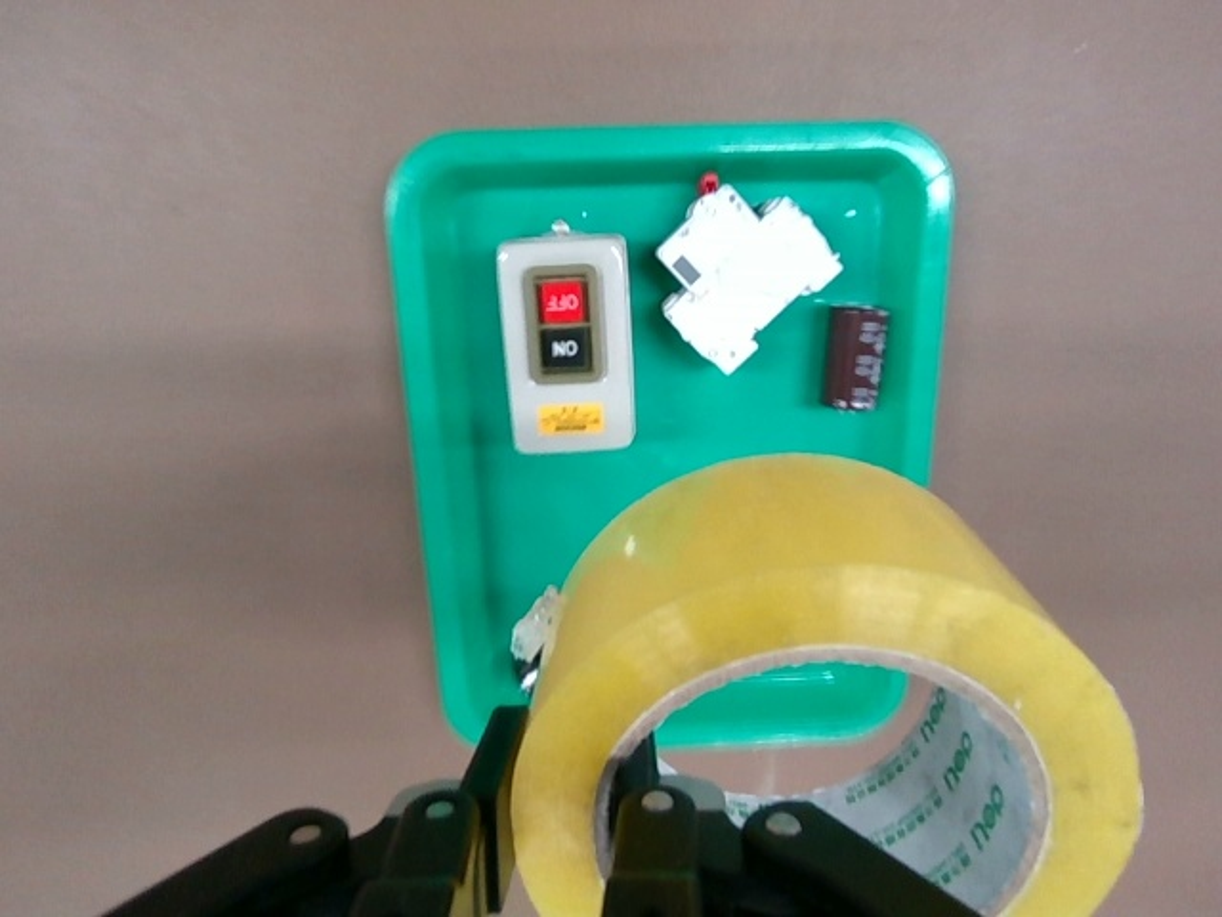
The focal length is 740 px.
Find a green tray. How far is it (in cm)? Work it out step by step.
Location: (506, 516)
Opposite edges: (413, 441), (935, 386)
Span in pixels = √((935 - 413)² + (441 - 386)²) = 525 px
True span ≈ 26.4 cm
Distance from the camera = focal length × true span / span in pixels = 740 × 26.4 / 525 = 37.2 cm
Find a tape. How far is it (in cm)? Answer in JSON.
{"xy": [757, 564], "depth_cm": 11.9}
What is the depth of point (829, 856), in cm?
10.2
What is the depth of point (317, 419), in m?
0.394
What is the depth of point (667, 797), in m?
0.119
